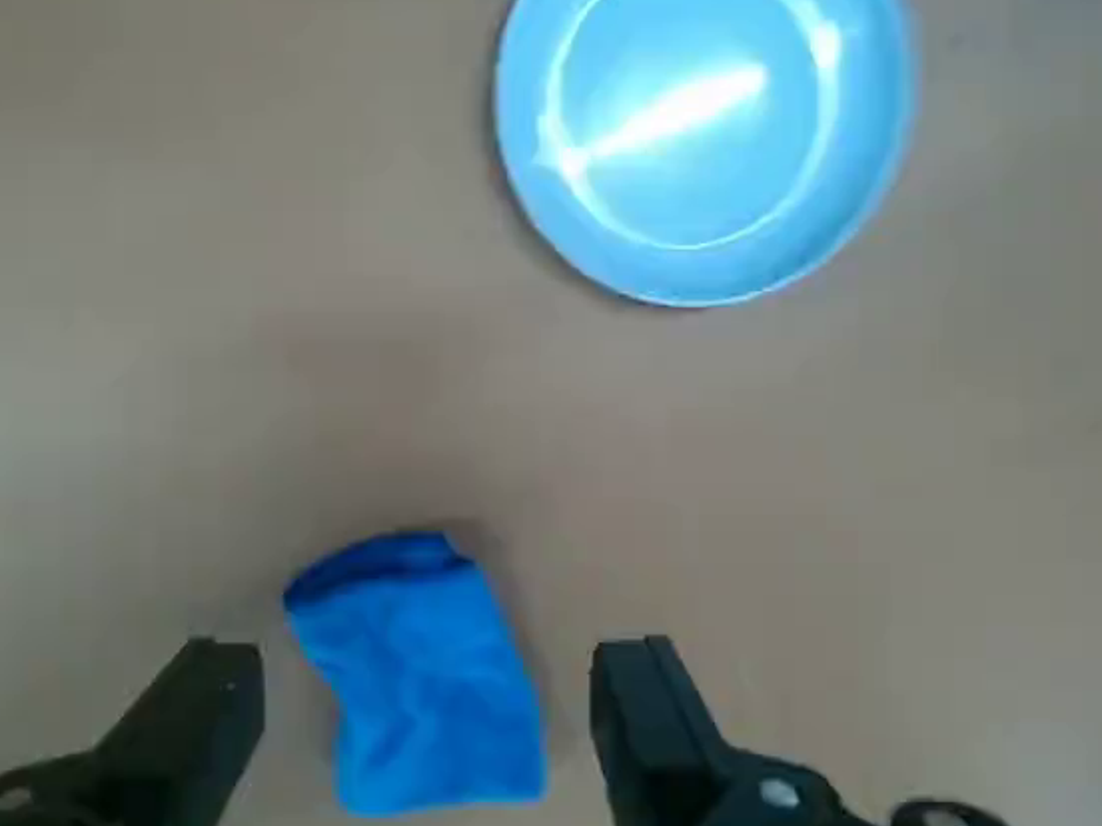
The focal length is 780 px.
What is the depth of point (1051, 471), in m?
0.43
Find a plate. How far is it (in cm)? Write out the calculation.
Location: (703, 88)
Endpoints: (496, 115), (911, 115)
Size in pixels = 911 - 496 = 415 px
Actual size ~ 20.0 cm
Distance from the camera = focal length * actual size / size in pixels = 780 * 20.0 / 415 = 37.6 cm
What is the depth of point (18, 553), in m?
0.42
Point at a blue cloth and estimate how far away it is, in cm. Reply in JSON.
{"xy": [392, 613], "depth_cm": 39.6}
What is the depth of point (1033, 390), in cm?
42.2
